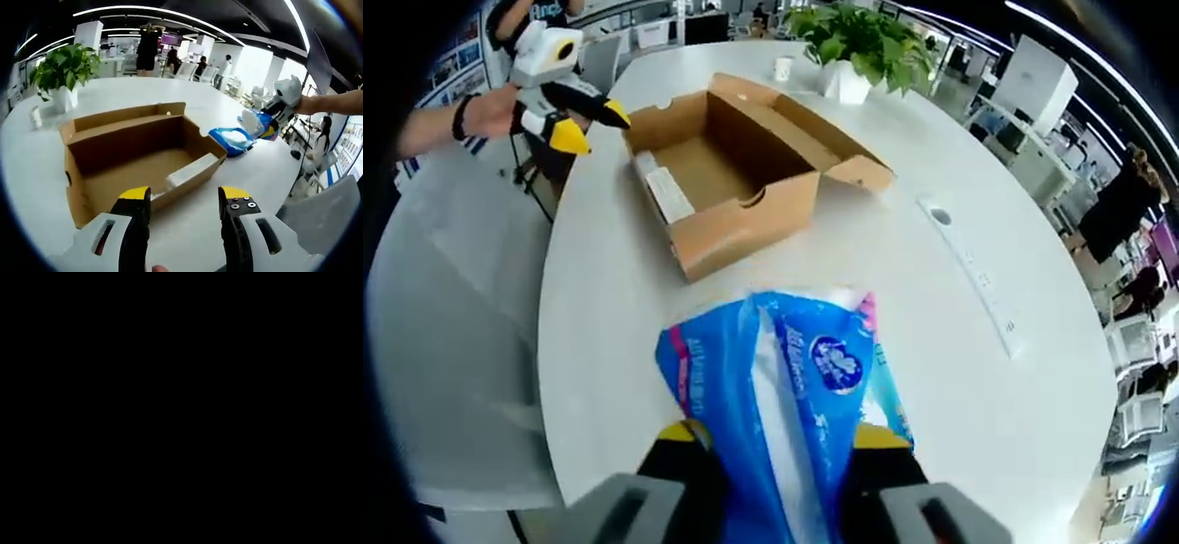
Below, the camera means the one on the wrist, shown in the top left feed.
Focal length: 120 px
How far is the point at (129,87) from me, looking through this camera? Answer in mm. 641
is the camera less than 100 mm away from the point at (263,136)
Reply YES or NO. NO
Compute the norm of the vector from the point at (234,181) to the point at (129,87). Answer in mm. 730
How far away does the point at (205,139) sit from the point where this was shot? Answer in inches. 10.8
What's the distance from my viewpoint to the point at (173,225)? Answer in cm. 17.6
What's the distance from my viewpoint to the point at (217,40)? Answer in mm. 4653
